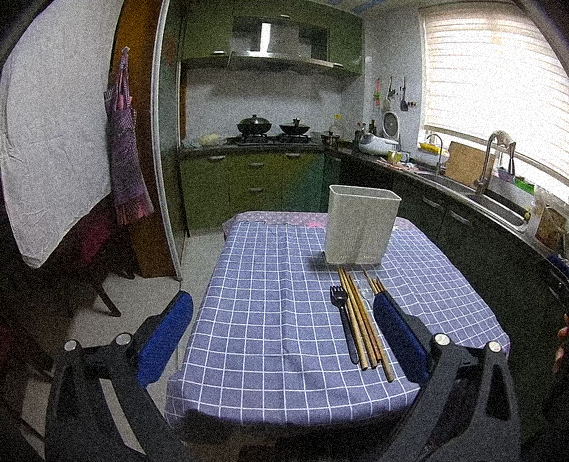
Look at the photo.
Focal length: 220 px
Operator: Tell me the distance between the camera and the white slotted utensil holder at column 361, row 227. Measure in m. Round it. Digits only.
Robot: 0.4
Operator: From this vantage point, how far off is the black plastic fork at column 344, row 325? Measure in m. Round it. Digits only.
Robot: 0.3
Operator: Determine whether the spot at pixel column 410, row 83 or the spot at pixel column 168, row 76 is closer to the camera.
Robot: spot at pixel column 168, row 76
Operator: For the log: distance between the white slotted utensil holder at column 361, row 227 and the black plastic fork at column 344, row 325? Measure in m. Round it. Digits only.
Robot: 0.2
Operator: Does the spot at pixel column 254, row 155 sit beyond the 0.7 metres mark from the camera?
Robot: yes
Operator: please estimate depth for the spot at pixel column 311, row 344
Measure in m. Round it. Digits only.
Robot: 0.3
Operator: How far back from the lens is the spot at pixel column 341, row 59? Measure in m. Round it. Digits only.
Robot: 1.6
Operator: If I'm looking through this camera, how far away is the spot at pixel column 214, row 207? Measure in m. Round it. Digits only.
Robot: 1.9
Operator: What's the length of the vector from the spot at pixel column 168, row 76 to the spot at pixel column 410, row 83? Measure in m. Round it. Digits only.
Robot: 1.9
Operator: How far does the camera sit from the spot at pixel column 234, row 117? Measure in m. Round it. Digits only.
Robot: 2.0
